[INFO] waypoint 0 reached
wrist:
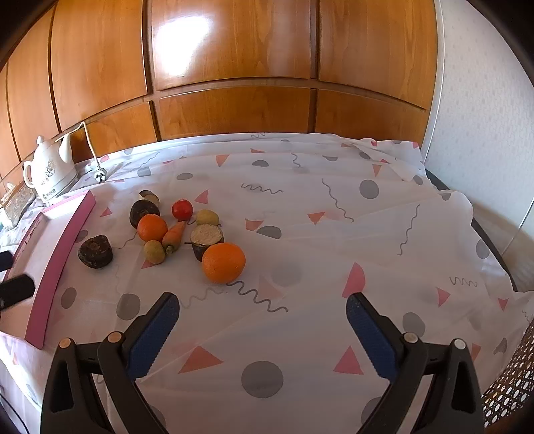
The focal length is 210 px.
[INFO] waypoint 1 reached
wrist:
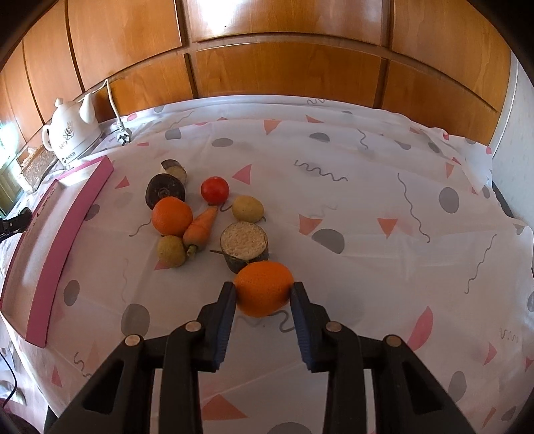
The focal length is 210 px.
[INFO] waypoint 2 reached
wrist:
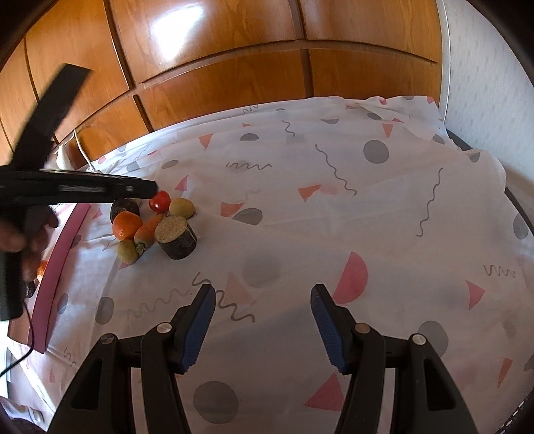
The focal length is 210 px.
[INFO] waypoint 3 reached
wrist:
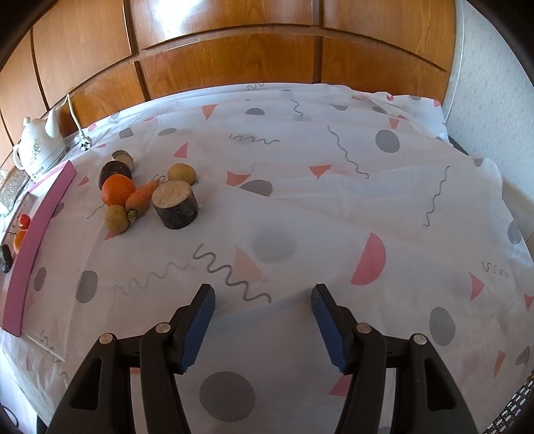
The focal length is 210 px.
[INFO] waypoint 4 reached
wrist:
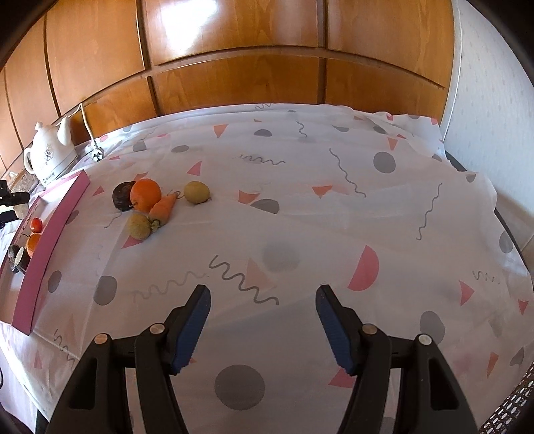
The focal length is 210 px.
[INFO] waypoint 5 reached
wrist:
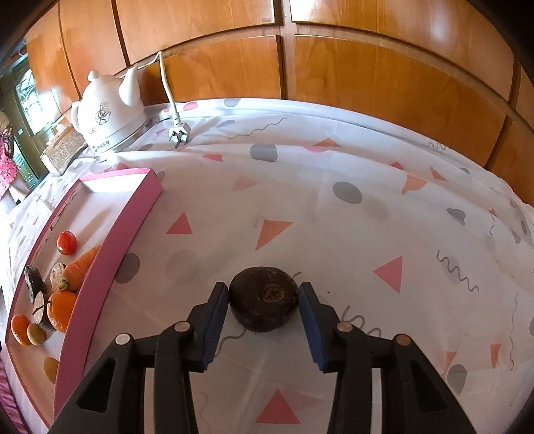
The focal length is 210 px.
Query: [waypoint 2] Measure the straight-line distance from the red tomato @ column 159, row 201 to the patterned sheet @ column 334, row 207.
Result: My estimate is 197 millimetres.
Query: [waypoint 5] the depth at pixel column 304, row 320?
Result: Estimated at 102 millimetres.
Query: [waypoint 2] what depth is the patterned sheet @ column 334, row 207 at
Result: Somewhere near 183 millimetres.
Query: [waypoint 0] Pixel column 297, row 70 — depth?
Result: Looks like 346 millimetres.
